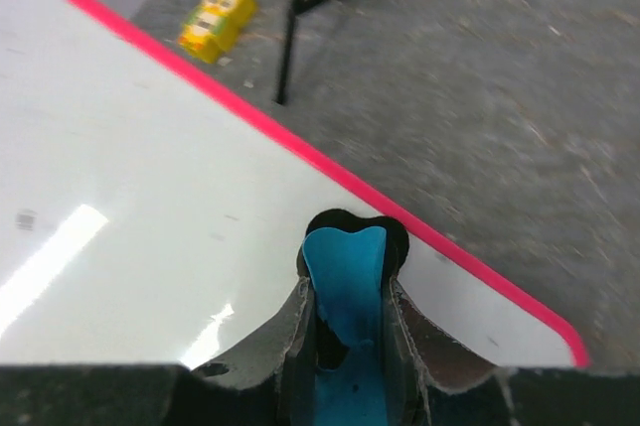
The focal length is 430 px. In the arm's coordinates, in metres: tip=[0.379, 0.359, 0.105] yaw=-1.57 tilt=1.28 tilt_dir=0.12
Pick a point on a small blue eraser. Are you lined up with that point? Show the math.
Small blue eraser: at (347, 273)
Spot straight below the gripper: (352, 288)
Gap right in the picture ≈ 0.005 m
Gap up in the picture ≈ 0.000 m
Picture right, in the arm's axes = (cos(yaw), sin(yaw)) = (cos(-1.57), sin(-1.57)) = (0.001, -1.000)
Picture up, in the arm's axes = (-sin(yaw), cos(yaw)) = (1.000, 0.001)
Move = gap right × picture right + gap up × picture up = 0.005 × (0.001, -1.000) + 0.000 × (1.000, 0.001) = (0.000, -0.005) m
Goal = tip + move = (0.379, 0.359) + (0.000, -0.005) = (0.379, 0.354) m
Distance to move = √(0.000² + (-0.005)²) = 0.005 m
Lined up (within 0.02 m)? 0.005 < 0.02, so yes
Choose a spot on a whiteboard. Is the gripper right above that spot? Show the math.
Whiteboard: at (116, 199)
Spot straight below the gripper: (352, 288)
Gap right in the picture ≈ -0.064 m
Gap up in the picture ≈ 0.025 m
Picture right, in the arm's axes = (cos(yaw), sin(yaw)) = (cos(-1.57), sin(-1.57)) = (0.001, -1.000)
Picture up, in the arm's axes = (-sin(yaw), cos(yaw)) = (1.000, 0.001)
Move = gap right × picture right + gap up × picture up = -0.064 × (0.001, -1.000) + 0.025 × (1.000, 0.001) = (0.025, 0.064) m
Goal = tip + move = (0.379, 0.359) + (0.025, 0.064) = (0.404, 0.423) m
Distance to move = √(0.025² + 0.064²) = 0.069 m
Lined up (within 0.02 m)? 0.069 ≥ 0.02, so no
